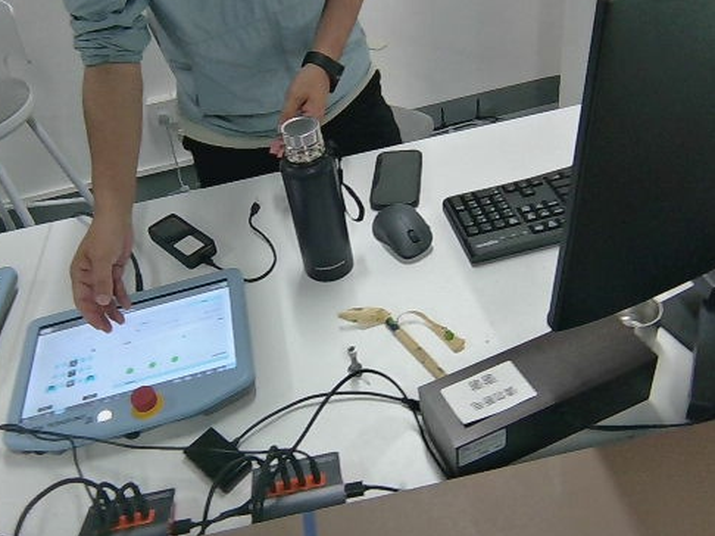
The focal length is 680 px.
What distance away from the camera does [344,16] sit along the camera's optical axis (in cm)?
101.3

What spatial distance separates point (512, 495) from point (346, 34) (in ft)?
2.372

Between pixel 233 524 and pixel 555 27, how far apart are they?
219.3cm

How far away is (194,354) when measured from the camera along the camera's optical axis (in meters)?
0.821

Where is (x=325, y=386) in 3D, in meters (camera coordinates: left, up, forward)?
(0.037, -0.138, 0.795)

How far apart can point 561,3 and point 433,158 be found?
5.054 ft

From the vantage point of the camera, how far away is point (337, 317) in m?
0.877

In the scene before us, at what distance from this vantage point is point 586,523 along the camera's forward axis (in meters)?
0.530

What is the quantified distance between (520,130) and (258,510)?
2.540 feet

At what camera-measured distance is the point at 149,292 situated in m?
0.916

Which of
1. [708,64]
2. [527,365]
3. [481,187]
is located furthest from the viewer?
[481,187]

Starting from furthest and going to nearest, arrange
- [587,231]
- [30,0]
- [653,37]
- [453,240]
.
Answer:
[30,0] → [453,240] → [587,231] → [653,37]

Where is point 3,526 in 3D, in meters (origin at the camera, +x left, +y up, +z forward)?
(0.377, -0.276, 0.716)

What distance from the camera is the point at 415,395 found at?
0.769m

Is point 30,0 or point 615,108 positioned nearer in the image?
point 615,108

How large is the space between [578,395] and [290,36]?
2.193ft

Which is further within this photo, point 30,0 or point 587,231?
point 30,0

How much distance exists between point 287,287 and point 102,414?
0.289 metres

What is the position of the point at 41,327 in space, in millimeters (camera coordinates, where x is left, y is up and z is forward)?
(421, -80, 895)

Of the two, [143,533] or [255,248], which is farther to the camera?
[255,248]

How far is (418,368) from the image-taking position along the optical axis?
795 mm

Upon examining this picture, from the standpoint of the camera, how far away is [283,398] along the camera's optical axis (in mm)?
791

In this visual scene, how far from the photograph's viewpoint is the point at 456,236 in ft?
3.140
